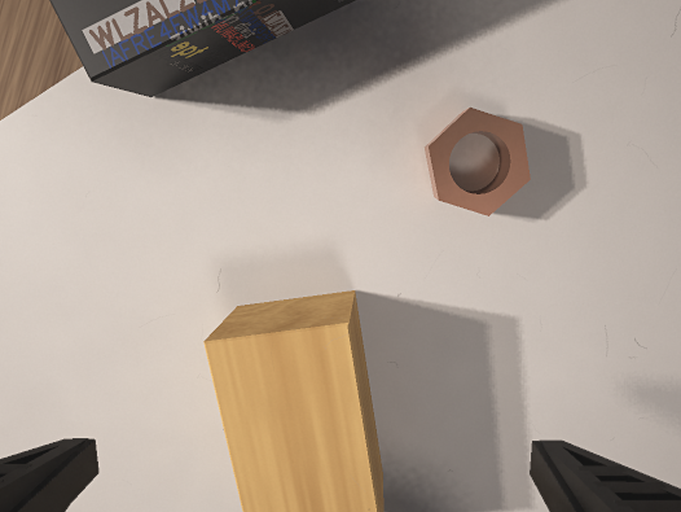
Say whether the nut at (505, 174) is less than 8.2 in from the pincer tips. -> Yes.
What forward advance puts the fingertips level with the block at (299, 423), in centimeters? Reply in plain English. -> The approach-axis offset between the TCP and the block at (299, 423) is 7.8 cm.
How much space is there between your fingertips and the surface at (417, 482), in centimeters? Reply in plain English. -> The surface at (417, 482) lies roughly 15.1 cm from the fingertips.
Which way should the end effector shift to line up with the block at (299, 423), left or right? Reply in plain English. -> Relative to the end effector, the block at (299, 423) falls on the left.
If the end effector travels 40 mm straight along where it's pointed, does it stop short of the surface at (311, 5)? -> Yes.
